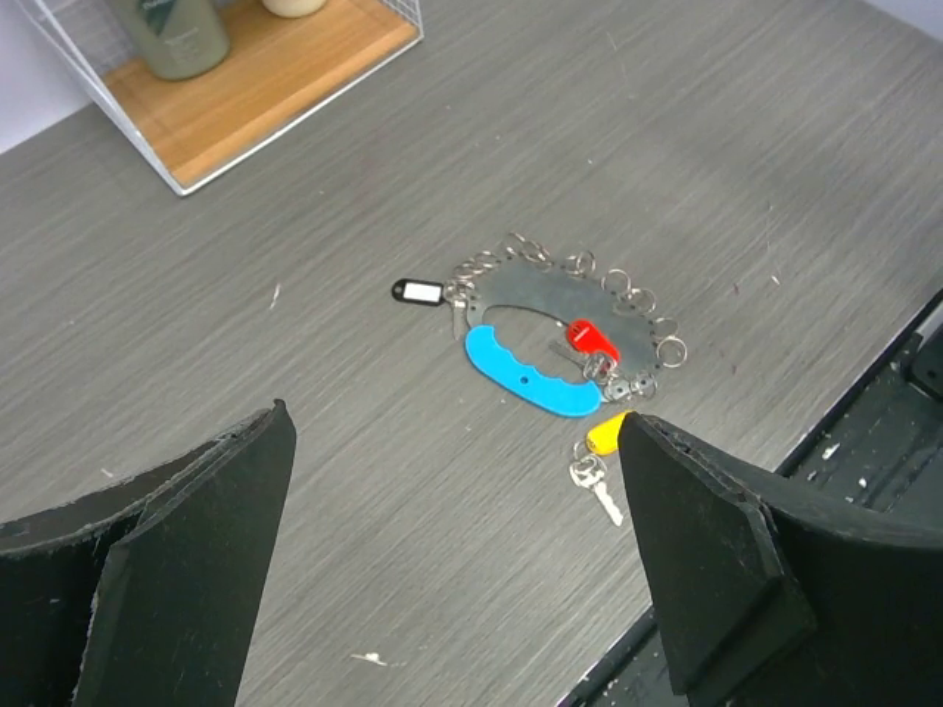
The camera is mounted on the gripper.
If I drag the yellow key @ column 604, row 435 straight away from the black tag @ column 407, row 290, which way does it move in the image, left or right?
right
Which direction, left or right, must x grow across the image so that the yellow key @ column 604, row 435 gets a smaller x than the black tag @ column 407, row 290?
left
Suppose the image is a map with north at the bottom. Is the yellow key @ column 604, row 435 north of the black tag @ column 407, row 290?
yes
